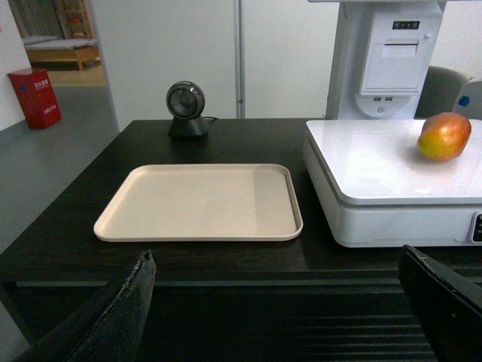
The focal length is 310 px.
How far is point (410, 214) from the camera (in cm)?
36.4
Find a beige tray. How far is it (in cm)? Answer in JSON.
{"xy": [164, 203], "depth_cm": 50.7}
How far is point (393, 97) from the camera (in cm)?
63.1
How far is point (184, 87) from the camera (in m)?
0.704
